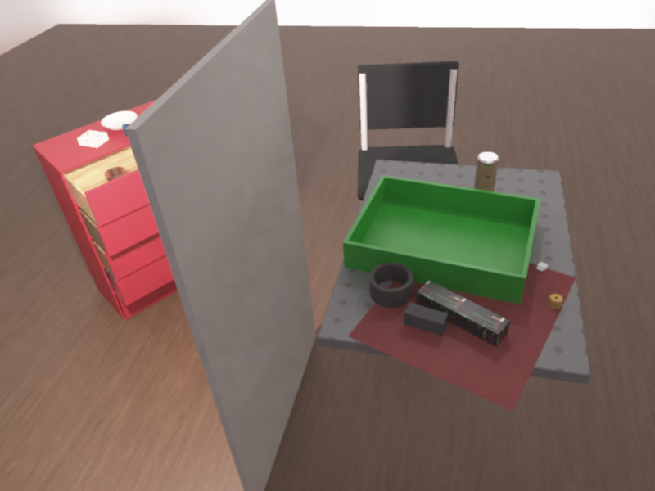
> Let me know the depth of the can seen at (486, 171). In m, please. No need to be exact. Use a full sentence.
The distance between the lens and the can seen at (486, 171) is 1.4 m.
> what's the real distance the box seen at (426, 318) to the gear seen at (555, 301)
In m, please. No need to be exact. Reply in plain English.
Straight-line distance, the box seen at (426, 318) to the gear seen at (555, 301): 0.3 m.
> ok so pixel (637, 267) and the gear seen at (555, 301), which one is further away from the camera in this shot
Use a full sentence.
Comparing pixel (637, 267) with the gear seen at (555, 301), the object at greater depth is pixel (637, 267).
> I'd like to know the distance between pixel (413, 312) and the can seen at (486, 171). In m, please. No need to be exact. Use a full sentence.
The real-world distance between pixel (413, 312) and the can seen at (486, 171) is approximately 0.5 m.
> Report the depth value at the box seen at (426, 318). In m, please. No need to be exact. Use a full sentence.
The depth of the box seen at (426, 318) is 1.1 m.
> pixel (314, 385) vs pixel (413, 312), which is further away
Use a full sentence.
Of pixel (314, 385) and pixel (413, 312), the more remote from the camera is pixel (314, 385).
> How far away does pixel (466, 243) sit from the point where this was shot, in m? No need to be exact. Use a full sentence.
Pixel (466, 243) is at a depth of 1.3 m.
